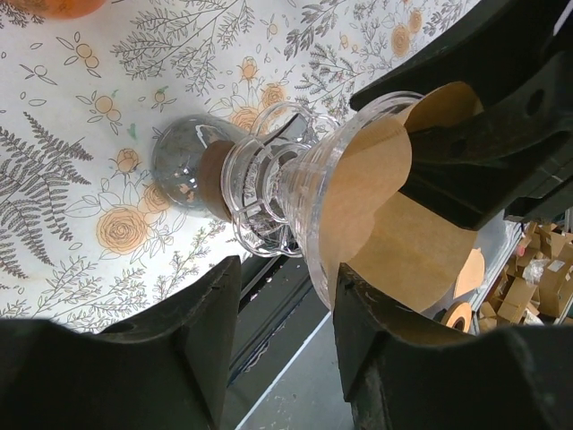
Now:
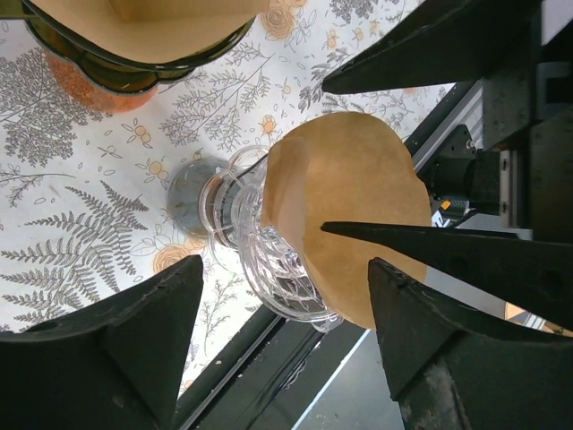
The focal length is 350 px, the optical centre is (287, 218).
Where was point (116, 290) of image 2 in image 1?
[46, 260]
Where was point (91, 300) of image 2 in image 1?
[10, 272]
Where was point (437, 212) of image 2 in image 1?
hidden
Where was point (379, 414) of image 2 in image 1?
[335, 392]
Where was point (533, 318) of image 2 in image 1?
[475, 297]
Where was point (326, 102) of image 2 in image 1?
[314, 52]
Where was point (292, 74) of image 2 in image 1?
[280, 11]
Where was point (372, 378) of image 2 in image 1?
[331, 357]
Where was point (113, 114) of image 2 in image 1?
[44, 19]
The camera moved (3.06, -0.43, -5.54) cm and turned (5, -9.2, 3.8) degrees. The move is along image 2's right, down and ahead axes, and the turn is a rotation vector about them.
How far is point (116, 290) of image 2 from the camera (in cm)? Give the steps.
Match in image 1: (46, 260)
Lens distortion: small
With the camera's turn undone = (46, 260) rotated by (-5, 9.2, -3.8) degrees = (122, 299)
Shift in y = 299 − 290 = 9 px, too small to triangulate
Depth by eye ≈ 33.4 cm
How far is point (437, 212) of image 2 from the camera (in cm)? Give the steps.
Match in image 1: hidden, so can't triangulate
Depth by eye ≈ 55.5 cm
